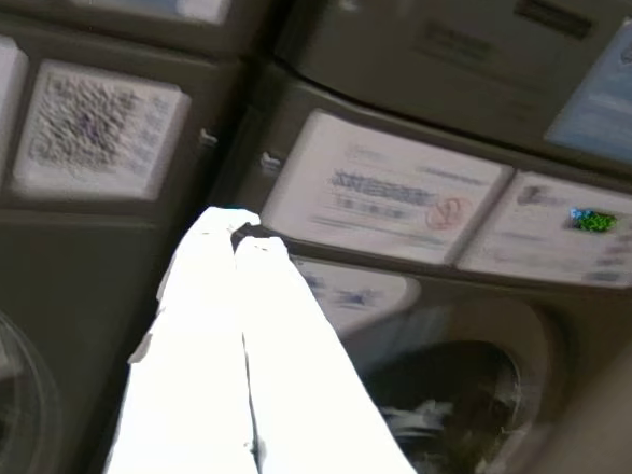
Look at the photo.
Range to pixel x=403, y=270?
64.5 centimeters.

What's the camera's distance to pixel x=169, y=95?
45.1 centimeters.

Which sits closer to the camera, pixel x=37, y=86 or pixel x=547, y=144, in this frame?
Pixel x=37, y=86.

